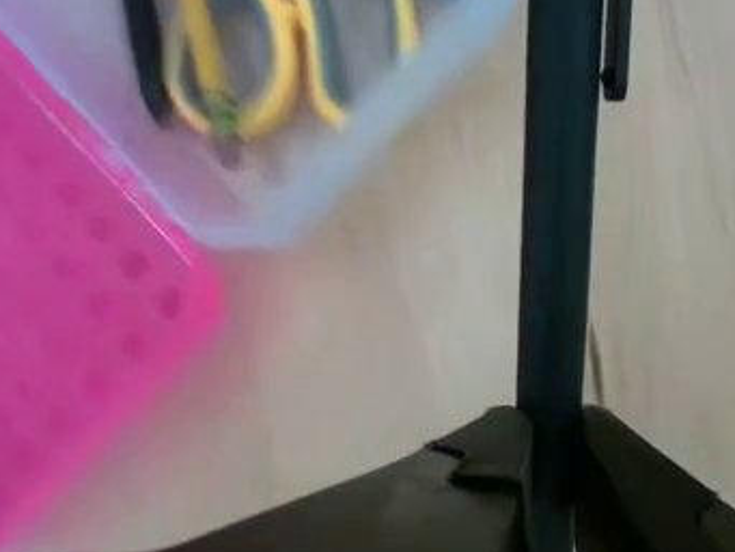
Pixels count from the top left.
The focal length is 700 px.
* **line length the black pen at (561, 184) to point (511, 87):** 12 cm
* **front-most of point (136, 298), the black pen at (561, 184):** The black pen at (561, 184)
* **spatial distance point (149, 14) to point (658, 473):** 20 cm
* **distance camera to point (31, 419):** 21 cm
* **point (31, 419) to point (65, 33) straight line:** 12 cm
